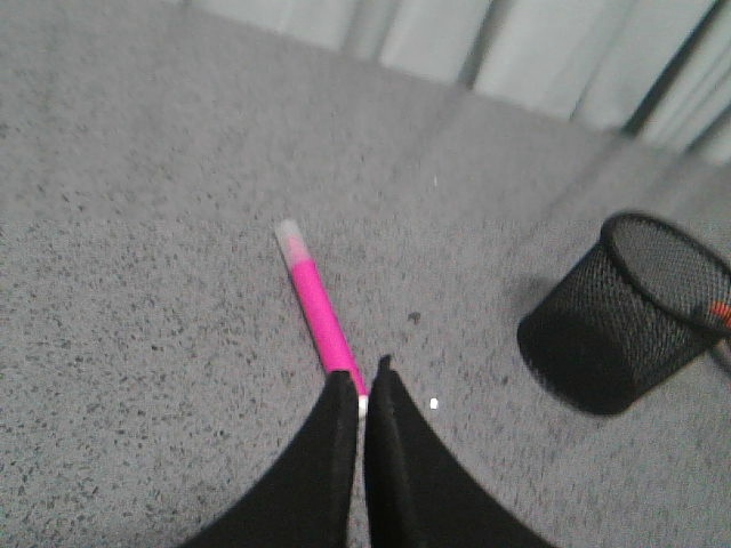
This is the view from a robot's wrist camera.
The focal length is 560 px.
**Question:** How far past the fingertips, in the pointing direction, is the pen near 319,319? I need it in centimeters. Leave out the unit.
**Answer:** 17.1

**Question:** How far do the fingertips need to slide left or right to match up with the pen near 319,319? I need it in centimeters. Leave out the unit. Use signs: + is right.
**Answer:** -2.2

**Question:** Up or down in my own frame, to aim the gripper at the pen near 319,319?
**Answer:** down

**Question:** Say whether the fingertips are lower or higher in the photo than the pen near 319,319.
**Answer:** lower

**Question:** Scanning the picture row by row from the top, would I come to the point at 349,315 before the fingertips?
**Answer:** yes

